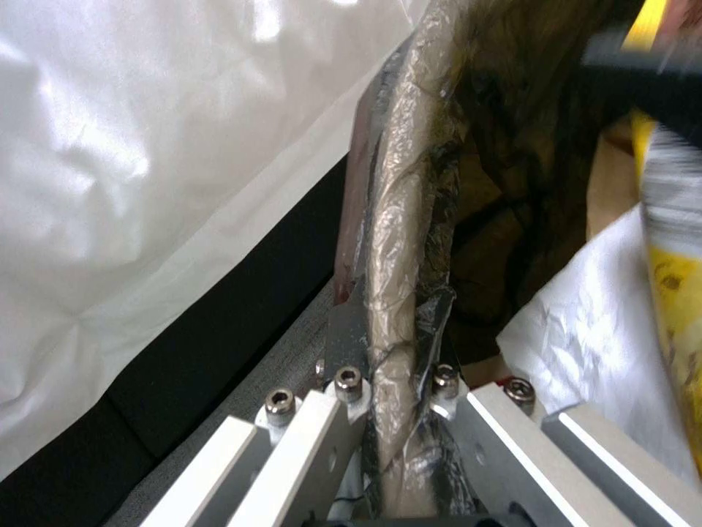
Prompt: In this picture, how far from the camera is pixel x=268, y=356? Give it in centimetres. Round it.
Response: Its depth is about 42 centimetres.

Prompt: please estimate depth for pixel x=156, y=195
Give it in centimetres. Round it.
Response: Somewhere near 27 centimetres.

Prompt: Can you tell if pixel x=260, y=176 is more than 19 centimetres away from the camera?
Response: yes

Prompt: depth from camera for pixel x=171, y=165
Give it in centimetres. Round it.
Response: The camera is 27 centimetres from pixel x=171, y=165.

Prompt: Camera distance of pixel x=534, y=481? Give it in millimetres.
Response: It's 68 millimetres away.

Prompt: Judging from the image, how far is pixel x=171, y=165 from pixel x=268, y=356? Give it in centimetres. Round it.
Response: Looks like 21 centimetres.

